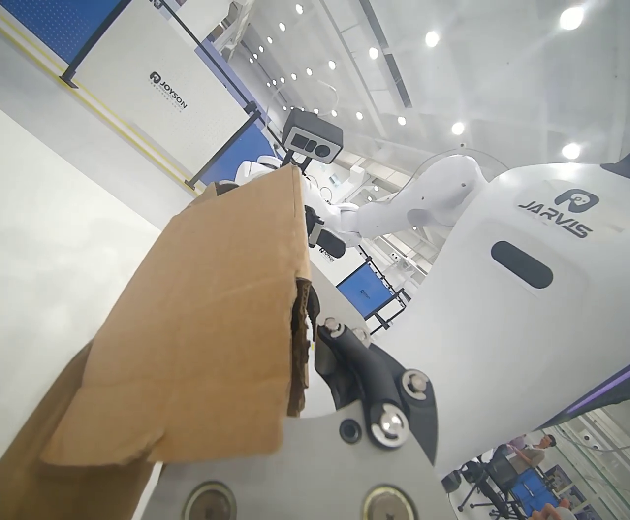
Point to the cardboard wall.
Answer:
(206, 319)

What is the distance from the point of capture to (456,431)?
27.3 centimetres

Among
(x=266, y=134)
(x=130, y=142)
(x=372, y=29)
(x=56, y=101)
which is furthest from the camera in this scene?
(x=372, y=29)

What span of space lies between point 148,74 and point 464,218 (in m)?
3.00

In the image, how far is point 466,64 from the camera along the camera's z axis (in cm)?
365.2

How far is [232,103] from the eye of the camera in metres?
2.41

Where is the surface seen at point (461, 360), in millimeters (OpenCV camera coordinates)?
(193, 115, 274)

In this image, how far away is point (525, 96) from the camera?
132.00 inches

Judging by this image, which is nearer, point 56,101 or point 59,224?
point 59,224

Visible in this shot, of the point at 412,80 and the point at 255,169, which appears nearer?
the point at 255,169

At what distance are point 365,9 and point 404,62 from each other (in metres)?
1.20

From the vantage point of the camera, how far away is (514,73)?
3240 mm

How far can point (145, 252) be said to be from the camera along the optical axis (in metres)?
0.47

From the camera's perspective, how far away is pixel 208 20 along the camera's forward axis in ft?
13.05

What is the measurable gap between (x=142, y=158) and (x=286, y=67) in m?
5.42

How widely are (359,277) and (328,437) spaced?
4.27 metres

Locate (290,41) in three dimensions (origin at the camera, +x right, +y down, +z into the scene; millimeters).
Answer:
(-254, -5395, 5428)

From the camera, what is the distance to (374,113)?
5.55 m
